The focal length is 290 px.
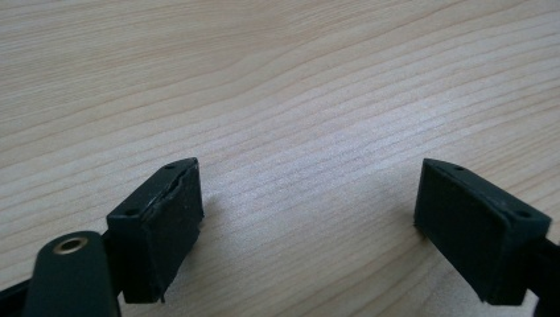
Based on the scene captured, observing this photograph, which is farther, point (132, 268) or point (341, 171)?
point (341, 171)

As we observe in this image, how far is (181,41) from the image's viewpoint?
0.484 feet

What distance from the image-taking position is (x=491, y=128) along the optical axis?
0.398 ft

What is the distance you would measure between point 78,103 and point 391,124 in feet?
0.456

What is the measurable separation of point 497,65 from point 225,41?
0.444 feet

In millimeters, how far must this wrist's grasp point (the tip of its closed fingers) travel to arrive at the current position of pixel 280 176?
10

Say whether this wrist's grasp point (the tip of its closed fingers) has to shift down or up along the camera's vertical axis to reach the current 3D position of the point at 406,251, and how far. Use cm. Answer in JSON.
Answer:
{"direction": "down", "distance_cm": 2.4}

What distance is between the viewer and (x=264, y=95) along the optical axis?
0.426 feet

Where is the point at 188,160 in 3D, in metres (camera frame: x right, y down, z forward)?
(-0.028, 0.001, 0.086)

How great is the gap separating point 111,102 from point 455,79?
0.522 feet

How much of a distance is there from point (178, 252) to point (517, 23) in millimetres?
199

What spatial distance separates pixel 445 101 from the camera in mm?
128

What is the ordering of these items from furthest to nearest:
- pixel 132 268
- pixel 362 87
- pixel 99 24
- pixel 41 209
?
pixel 99 24 → pixel 362 87 → pixel 41 209 → pixel 132 268

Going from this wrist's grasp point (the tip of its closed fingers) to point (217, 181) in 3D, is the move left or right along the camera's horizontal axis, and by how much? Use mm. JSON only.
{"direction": "left", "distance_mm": 34}

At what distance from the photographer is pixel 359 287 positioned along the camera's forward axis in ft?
0.302

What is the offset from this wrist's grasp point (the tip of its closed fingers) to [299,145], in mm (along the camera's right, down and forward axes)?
(-2, -13, 4)

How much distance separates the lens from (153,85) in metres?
0.133

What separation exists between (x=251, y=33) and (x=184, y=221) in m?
0.110

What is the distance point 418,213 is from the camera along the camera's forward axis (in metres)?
0.099

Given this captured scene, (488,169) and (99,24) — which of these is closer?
(488,169)

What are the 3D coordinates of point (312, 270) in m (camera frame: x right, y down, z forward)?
(0.011, 0.037, 0.094)

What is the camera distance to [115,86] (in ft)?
0.436

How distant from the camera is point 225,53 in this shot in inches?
5.62

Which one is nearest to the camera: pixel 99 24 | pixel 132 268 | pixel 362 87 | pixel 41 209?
pixel 132 268

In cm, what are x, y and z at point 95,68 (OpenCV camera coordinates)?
(-9.0, -4.4, 13.9)

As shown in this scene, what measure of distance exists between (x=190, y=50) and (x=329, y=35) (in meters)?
0.072

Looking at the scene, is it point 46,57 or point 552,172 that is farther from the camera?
point 46,57
